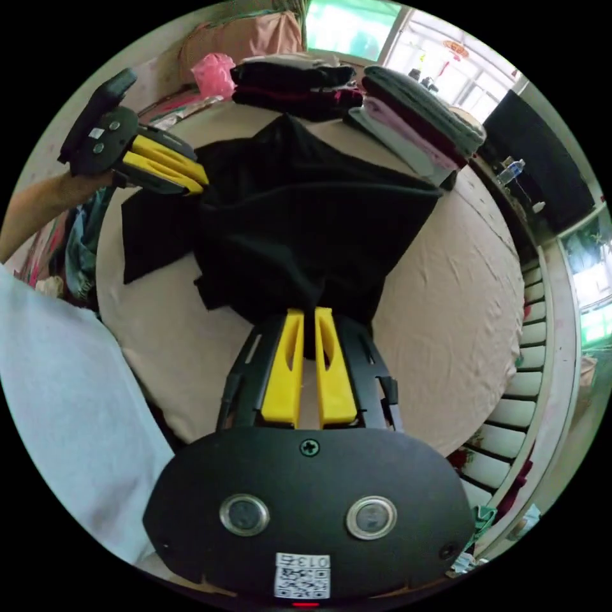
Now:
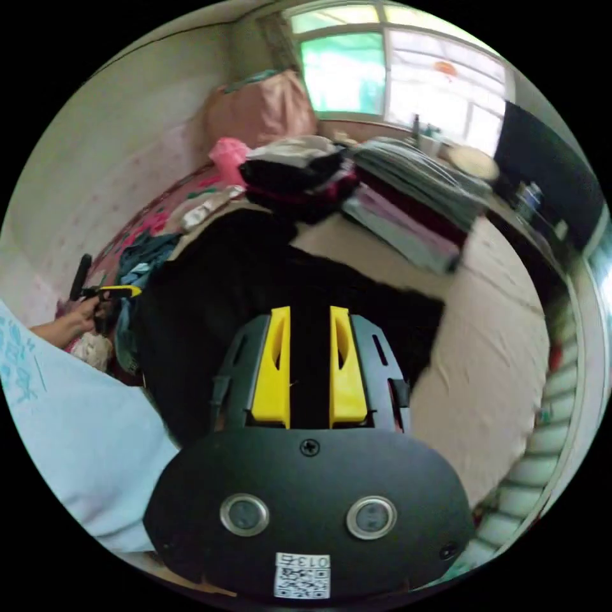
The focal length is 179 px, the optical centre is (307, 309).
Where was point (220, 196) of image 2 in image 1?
[195, 105]
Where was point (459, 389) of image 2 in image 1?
[464, 283]
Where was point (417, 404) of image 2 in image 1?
[434, 286]
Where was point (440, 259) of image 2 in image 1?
[439, 171]
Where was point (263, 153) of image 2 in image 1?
[266, 59]
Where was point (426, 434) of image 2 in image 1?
[445, 319]
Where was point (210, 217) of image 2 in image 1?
[188, 119]
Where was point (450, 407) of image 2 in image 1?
[460, 297]
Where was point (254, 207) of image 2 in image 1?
[242, 107]
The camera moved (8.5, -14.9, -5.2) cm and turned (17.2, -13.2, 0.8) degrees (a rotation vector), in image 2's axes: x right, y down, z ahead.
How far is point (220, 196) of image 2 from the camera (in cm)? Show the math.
In image 1: (195, 105)
Lens distortion: too large to triangulate
Depth by eye ≈ 80.3 cm
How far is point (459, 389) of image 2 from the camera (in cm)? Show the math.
In image 1: (464, 283)
Lens distortion: too large to triangulate
Depth by eye ≈ 27.1 cm
